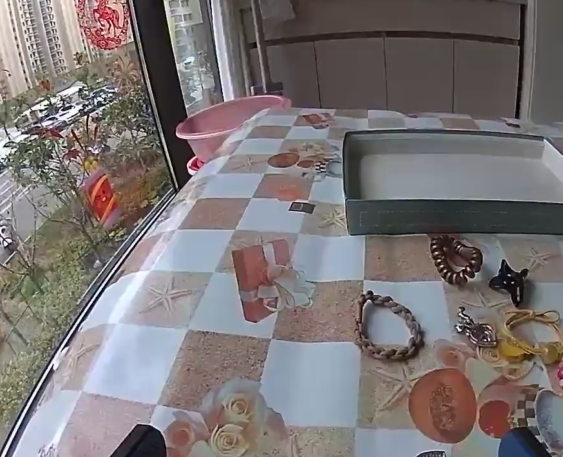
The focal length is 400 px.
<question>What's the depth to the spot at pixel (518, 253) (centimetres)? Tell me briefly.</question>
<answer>It's 31.2 cm away.</answer>
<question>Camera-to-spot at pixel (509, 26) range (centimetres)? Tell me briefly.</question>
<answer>It's roughly 131.1 cm from the lens.</answer>
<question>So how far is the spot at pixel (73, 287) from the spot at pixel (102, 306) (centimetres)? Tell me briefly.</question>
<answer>Around 77.8 cm.</answer>
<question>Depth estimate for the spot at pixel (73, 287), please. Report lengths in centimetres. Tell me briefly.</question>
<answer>98.1 cm, roughly.</answer>
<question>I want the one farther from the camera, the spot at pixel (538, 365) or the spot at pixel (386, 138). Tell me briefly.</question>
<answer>It would be the spot at pixel (386, 138).</answer>
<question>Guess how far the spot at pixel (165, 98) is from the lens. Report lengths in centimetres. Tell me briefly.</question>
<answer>I'd say 132.8 cm.</answer>
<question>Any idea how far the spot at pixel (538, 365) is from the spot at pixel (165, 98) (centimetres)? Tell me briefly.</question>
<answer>Close to 137.9 cm.</answer>
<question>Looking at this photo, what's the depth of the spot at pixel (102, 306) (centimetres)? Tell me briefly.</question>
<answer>Around 32.5 cm.</answer>
